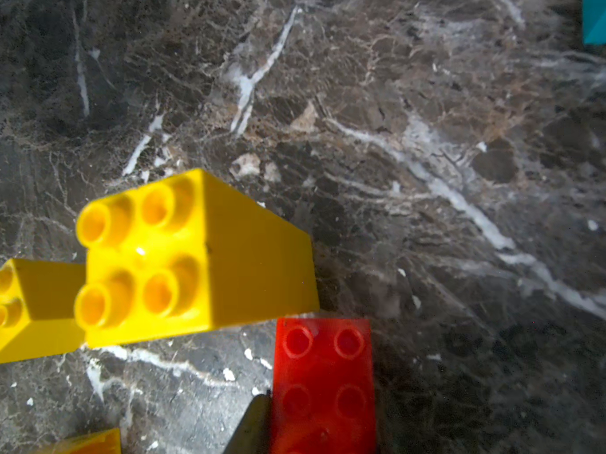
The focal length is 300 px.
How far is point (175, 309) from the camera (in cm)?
5.8
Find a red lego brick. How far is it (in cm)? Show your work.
Location: (323, 405)
Edge pixels: (272, 407), (374, 407)
Size in pixels = 374 - 272 = 102 px
Physical size ~ 2.9 cm
Depth = focal length * physical size / size in pixels = 300 * 2.9 / 102 = 8.5 cm
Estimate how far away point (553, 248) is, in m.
0.110
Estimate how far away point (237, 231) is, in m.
0.076
